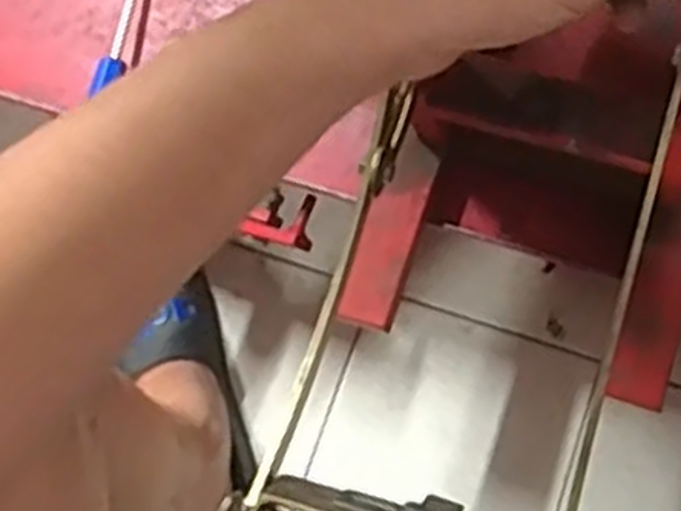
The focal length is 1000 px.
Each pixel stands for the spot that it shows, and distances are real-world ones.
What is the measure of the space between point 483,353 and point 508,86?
1.035 ft

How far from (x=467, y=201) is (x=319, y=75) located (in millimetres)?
399

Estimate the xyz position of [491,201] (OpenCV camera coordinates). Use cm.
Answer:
(10.2, -3.6, 66.7)

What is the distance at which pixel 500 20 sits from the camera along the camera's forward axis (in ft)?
0.94

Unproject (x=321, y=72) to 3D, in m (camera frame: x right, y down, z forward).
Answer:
(-0.005, -0.052, 0.287)

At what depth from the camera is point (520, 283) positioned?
834mm

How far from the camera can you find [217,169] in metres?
0.29

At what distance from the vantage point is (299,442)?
0.85 m

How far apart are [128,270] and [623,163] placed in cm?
32.6

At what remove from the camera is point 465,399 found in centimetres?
83.2

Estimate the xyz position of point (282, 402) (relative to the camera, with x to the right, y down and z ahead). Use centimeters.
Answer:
(-4.2, 11.9, 86.5)

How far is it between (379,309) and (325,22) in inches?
14.83

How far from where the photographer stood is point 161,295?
1.036 ft

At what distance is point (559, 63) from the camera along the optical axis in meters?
0.68

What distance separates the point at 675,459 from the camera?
0.78 metres

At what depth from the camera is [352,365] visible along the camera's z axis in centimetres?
85.0
